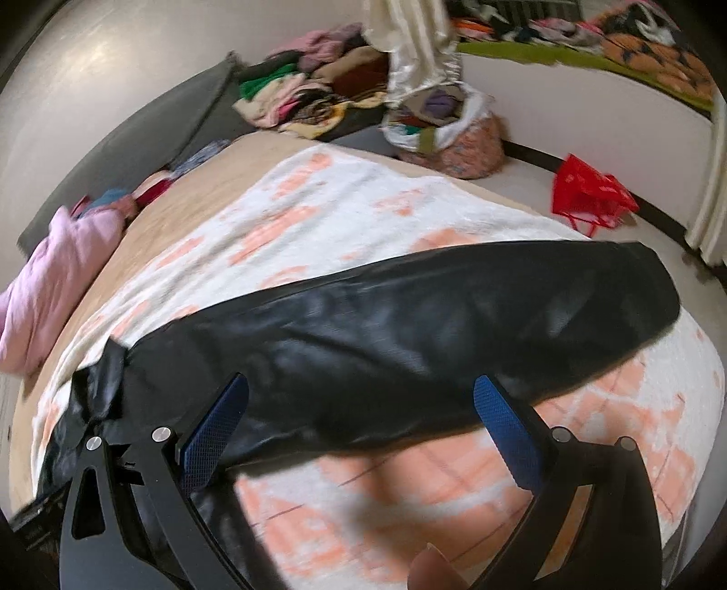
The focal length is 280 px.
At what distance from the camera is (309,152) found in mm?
520

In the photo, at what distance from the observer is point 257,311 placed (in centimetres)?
21.5

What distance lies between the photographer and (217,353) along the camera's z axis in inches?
7.69

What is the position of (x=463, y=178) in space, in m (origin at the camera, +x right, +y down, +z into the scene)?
(0.474, -0.558, 1.153)

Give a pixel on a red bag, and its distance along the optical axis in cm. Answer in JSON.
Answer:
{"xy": [590, 194], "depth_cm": 71.3}

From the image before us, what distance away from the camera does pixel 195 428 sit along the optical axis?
0.07 m

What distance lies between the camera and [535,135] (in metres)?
1.06

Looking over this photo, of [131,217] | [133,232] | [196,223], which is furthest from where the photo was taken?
[131,217]

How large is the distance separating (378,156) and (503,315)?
1.424 feet

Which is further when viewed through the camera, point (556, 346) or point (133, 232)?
point (133, 232)

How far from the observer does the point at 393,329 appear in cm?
17.2

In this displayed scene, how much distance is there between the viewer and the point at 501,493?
0.11 metres

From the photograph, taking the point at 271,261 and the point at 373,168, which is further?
the point at 373,168

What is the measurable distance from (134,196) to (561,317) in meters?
1.83

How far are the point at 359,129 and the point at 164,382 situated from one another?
148.4 cm

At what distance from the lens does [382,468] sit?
0.14 meters

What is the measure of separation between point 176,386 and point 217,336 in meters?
0.06

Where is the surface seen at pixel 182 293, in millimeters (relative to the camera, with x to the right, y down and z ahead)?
(-253, -6, 334)
